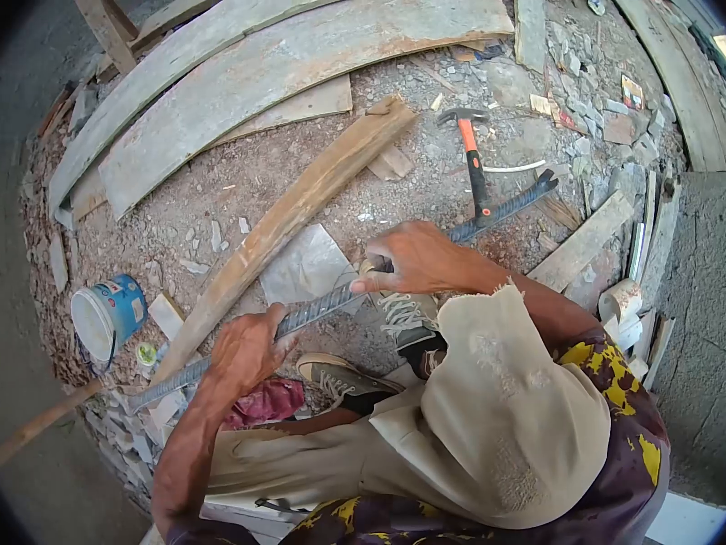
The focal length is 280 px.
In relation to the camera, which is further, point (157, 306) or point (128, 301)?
point (157, 306)

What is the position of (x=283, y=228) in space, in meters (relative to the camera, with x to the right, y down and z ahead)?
(-0.134, -0.074, 0.455)

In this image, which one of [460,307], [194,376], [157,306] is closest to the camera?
[460,307]

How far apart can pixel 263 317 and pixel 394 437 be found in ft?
0.65

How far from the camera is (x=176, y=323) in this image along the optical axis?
1.963 feet

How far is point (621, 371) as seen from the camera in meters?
0.17

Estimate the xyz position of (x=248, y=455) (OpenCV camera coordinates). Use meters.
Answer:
(-0.171, 0.267, 0.322)

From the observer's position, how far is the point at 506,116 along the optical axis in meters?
0.45

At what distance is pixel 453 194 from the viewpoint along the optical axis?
485 mm

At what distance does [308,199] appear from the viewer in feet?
1.42

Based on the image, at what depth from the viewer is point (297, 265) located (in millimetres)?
552

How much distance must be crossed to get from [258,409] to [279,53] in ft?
2.56

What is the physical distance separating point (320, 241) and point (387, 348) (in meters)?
0.27

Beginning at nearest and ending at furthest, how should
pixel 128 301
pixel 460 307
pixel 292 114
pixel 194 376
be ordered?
pixel 460 307, pixel 194 376, pixel 292 114, pixel 128 301

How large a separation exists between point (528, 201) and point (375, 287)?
0.931ft

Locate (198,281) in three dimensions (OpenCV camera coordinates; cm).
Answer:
(-40.3, 2.2, 60.1)

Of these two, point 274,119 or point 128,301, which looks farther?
point 128,301

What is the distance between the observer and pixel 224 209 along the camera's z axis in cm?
53.7

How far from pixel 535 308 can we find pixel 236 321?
0.37 metres

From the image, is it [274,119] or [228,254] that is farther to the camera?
[228,254]

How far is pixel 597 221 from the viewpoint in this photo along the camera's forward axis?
0.42 m

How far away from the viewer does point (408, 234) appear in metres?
0.31

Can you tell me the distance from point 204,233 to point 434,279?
1.722ft
